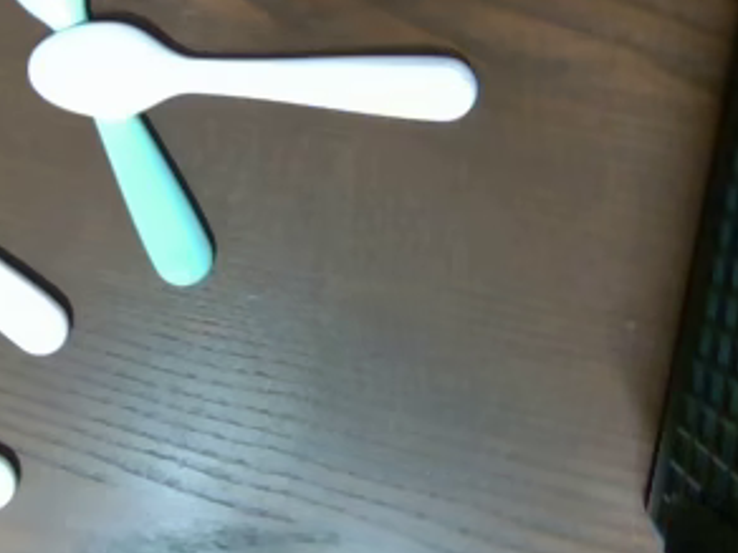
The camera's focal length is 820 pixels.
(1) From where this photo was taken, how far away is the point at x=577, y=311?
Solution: Around 0.31m.
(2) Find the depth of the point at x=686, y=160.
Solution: Roughly 0.31m.
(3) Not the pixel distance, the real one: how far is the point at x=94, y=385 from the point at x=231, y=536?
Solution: They're about 0.08m apart.
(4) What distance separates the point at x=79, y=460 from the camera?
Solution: The camera is 0.31m from the point at x=79, y=460.
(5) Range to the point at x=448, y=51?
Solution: The camera is 0.30m from the point at x=448, y=51.
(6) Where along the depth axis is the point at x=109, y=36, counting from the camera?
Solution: Close to 0.28m.
